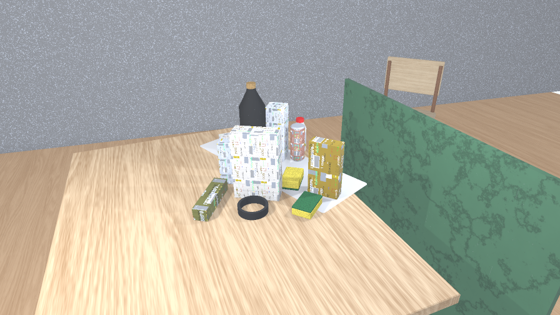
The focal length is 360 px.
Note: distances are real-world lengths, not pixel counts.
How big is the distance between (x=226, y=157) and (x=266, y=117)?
0.220 meters

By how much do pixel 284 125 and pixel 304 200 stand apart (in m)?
0.326

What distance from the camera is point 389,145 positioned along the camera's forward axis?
5.031 ft

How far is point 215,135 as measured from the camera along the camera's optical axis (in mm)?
1565

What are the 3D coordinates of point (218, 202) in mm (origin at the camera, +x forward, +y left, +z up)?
(1110, 187, -136)

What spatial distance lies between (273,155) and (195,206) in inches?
10.37

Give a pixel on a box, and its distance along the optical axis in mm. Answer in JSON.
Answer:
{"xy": [325, 167], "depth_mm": 1092}

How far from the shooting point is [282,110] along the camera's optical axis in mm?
1257

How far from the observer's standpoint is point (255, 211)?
3.406 feet

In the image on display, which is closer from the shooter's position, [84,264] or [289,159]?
[84,264]

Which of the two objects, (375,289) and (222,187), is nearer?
(375,289)

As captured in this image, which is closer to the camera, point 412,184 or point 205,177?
point 205,177

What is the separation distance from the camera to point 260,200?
3.618 feet

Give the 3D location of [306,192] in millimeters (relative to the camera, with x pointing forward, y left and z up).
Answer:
(1110, -81, -108)

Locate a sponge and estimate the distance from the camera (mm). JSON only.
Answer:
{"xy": [292, 178], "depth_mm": 1178}

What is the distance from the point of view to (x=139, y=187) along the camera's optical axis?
1.205 m

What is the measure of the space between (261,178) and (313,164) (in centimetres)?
16.3

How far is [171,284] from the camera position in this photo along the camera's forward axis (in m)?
0.836

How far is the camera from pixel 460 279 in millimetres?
1291
